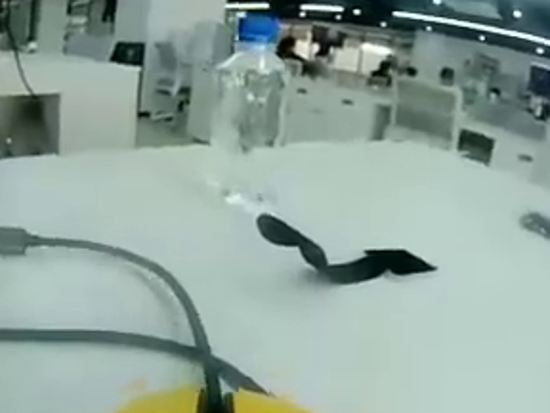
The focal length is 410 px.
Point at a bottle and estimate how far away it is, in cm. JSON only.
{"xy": [253, 79], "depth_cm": 28.7}
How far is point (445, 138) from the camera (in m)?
1.953
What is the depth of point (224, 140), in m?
0.315
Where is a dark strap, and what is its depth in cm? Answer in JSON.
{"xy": [277, 232], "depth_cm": 19.4}
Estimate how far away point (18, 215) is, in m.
0.245
